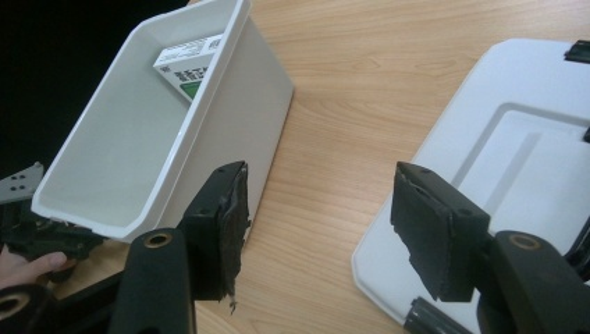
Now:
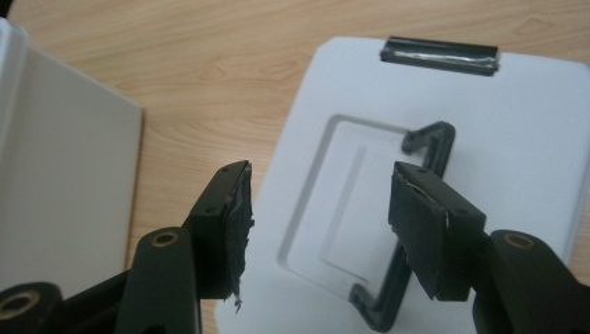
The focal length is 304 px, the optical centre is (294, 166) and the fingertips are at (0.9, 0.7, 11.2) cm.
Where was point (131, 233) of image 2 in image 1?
[266, 186]
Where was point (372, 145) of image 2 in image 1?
[545, 133]
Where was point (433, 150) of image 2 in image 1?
out of view
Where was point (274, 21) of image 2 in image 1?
[436, 27]
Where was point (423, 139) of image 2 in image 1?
out of view
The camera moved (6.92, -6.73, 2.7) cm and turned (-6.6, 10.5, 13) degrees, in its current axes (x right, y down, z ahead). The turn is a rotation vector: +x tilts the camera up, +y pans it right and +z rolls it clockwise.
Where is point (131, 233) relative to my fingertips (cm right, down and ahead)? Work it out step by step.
Same point in image 1: (266, 186)
Lens distortion: small
Corrected for the turn = (266, 186) rotated by (6.6, -10.5, -13) degrees = (210, 164)
Disparity in x = 210 − 131 = 79 px
Pixels from centre = 210 − 294 = -84 px
Depth = (focal length × move right − pixels from centre × move ahead) ÷ disparity = (304 × 6.92 − (-84) × 2.7) ÷ 79 = (2103.68 − (-226.8)) ÷ 79 = 2330.48 ÷ 79 = 29.5 cm
Right of the camera ≈ -16.0 cm
Down from the camera ≈ 6.5 cm
Offset = (right, down, depth) − fingertips = (-16.0, 6.5, 29.5) − (0.9, 0.7, 11.2) = (-16.9, 5.8, 18.3) cm
Between the fingers? no
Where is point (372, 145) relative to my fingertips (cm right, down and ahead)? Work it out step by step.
Same point in image 1: (545, 133)
Lens distortion: small
Corrected for the turn = (545, 133) rotated by (6.6, -10.5, -13) degrees = (453, 58)
Disparity in y = 58 − 145 = -87 px
Pixels from centre = 58 − 166 = -108 px
Depth = (focal length × move down − pixels from centre × move ahead) ÷ disparity = (304 × (-6.73) − (-108) × 2.7) ÷ (-87) = (-2045.92 − (-291.6)) ÷ (-87) = -1754.32 ÷ (-87) = 20.2 cm
Right of the camera = (x − centre x) × depth ÷ focal length = (372 − 294) × 20.2 ÷ 304 = 5.2 cm
Down from the camera = (y − centre y) × depth ÷ focal length = (145 − 166) × 20.2 ÷ 304 = -1.4 cm
Offset = (right, down, depth) − fingertips = (5.2, -1.4, 20.2) − (0.9, 0.7, 11.2) = (4.3, -2.1, 9.0) cm
Between the fingers? no
